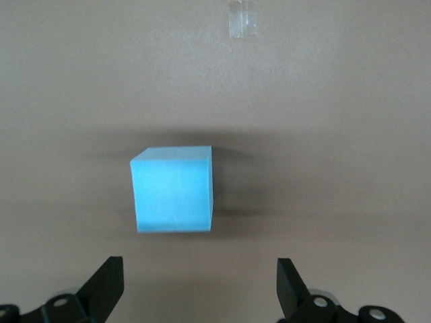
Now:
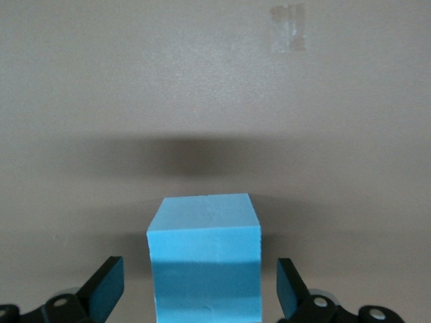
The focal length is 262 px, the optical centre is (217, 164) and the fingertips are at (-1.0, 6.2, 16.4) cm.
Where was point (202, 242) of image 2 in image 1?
[168, 169]
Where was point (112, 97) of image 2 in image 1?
[109, 69]
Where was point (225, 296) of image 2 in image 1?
[185, 209]
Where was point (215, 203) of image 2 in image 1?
[184, 149]
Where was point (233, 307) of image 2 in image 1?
[190, 218]
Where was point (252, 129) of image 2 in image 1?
[215, 96]
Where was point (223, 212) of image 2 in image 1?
[188, 153]
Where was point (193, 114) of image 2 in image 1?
[170, 83]
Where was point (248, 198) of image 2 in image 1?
[210, 148]
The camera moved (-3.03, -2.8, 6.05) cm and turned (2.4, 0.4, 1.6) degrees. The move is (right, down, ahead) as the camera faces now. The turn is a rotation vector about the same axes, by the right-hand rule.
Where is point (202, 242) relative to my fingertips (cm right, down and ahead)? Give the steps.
Same point in image 1: (168, 169)
Lens distortion: small
Corrected for the turn = (168, 169) rotated by (-2.4, -0.4, -1.6) degrees = (166, 181)
Shift in y = 181 - 242 = -61 px
Pixels from centre = 181 - 164 = 17 px
Depth = (focal length * move down - pixels from centre * move ahead) / shift = (262 * (-2.8) - 17 * 6.05) / (-61) = (-733.6 - 102.85) / (-61) = -836.45 / (-61) = 13.7 cm
Right of the camera = (x - centre x) * depth / focal length = (202 - 217) * 13.7 / 262 = -0.8 cm
Down from the camera = (y - centre y) * depth / focal length = (242 - 164) * 13.7 / 262 = 4.1 cm
From the fingertips = (right, down, depth) - fingertips = (-0.8, 4.1, 13.7) - (-1.0, 6.2, 16.4) = (0.2, -2.1, -2.7) cm
If I closed now, would that point be between the fingertips? no
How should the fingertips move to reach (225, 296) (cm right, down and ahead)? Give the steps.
Same point in image 1: (185, 209)
Lens distortion: small
Corrected for the turn = (185, 209) rotated by (-2.4, -0.4, -1.6) degrees = (184, 221)
Shift in y = 221 - 296 = -75 px
Pixels from centre = 221 - 164 = 57 px
Depth = (focal length * move down - pixels from centre * move ahead) / shift = (262 * (-2.8) - 57 * 6.05) / (-75) = (-733.6 - 344.85) / (-75) = -1078.45 / (-75) = 14.4 cm
Right of the camera = (x - centre x) * depth / focal length = (225 - 217) * 14.4 / 262 = 0.4 cm
Down from the camera = (y - centre y) * depth / focal length = (296 - 164) * 14.4 / 262 = 7.3 cm
From the fingertips = (right, down, depth) - fingertips = (0.4, 7.3, 14.4) - (-1.0, 6.2, 16.4) = (1.4, 1.1, -2.0) cm
If I closed now, would that point be between the fingertips? yes
